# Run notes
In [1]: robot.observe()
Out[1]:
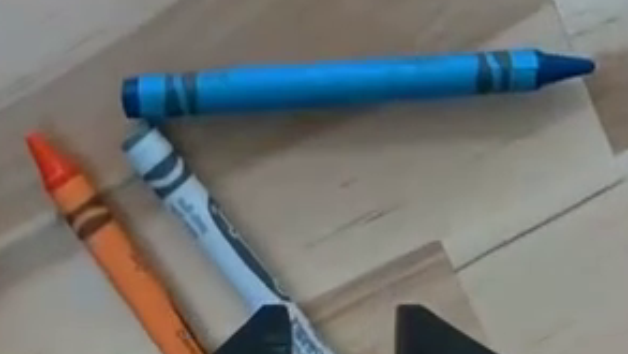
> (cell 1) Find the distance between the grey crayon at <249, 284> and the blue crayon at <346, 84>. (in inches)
They're about 1.9 inches apart.
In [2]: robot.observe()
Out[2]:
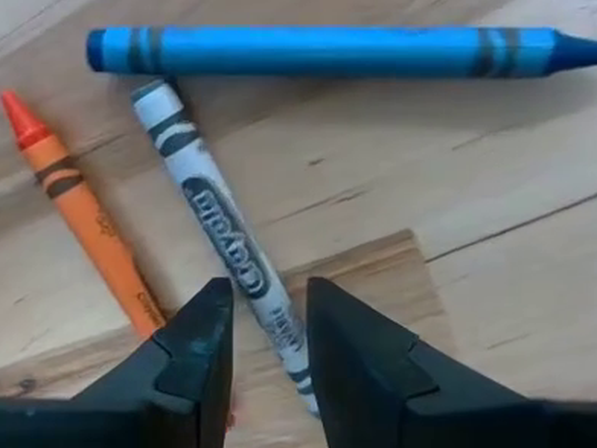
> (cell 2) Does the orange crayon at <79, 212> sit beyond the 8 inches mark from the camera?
No
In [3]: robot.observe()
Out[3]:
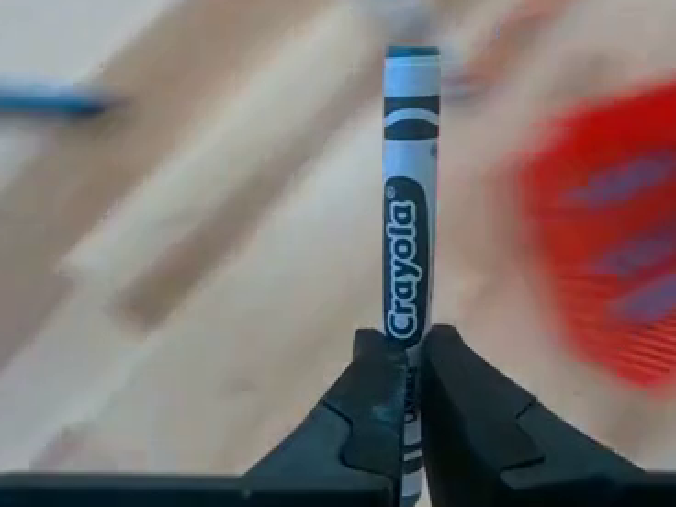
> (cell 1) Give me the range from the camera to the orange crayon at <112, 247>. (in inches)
The depth is 5.7 inches.
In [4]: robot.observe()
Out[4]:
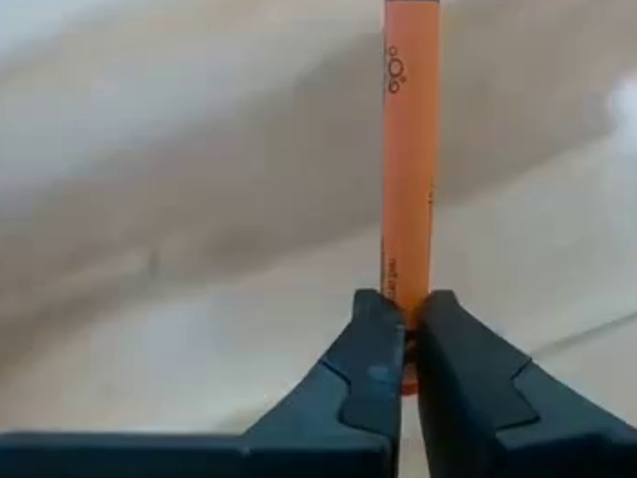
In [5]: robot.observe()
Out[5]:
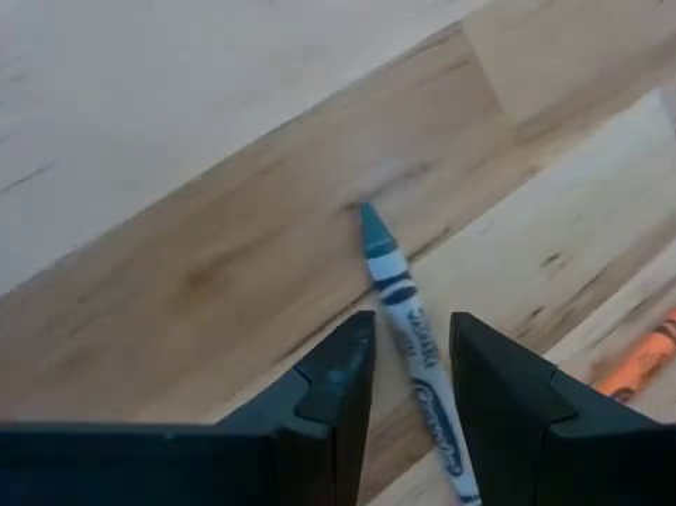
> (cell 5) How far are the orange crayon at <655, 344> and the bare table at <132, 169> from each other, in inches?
It comes to 5.7 inches.
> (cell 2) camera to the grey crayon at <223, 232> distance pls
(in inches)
It's 4.0 inches away.
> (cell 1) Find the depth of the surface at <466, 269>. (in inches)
6.0 inches from the camera.
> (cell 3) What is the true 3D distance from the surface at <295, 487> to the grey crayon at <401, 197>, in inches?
Roughly 2.6 inches.
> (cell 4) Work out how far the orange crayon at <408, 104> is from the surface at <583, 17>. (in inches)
2.3 inches
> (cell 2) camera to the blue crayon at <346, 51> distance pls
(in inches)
3.4 inches, roughly.
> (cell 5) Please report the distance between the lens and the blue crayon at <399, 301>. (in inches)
About 4.2 inches.
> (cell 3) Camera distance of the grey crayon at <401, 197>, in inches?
The camera is 3.7 inches from the grey crayon at <401, 197>.
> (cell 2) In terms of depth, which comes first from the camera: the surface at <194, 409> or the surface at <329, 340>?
the surface at <194, 409>
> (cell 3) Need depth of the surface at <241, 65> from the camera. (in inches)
Its depth is about 9.8 inches.
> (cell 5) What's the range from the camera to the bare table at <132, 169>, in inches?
It's 3.8 inches away.
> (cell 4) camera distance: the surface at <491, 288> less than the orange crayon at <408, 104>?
No
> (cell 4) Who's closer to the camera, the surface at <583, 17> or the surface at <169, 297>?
the surface at <583, 17>
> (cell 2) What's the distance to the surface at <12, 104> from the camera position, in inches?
The surface at <12, 104> sits about 3.8 inches away.
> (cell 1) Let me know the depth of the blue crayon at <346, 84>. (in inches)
Roughly 5.4 inches.
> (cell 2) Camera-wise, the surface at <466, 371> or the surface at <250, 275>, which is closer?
Pretty sure it's the surface at <466, 371>.
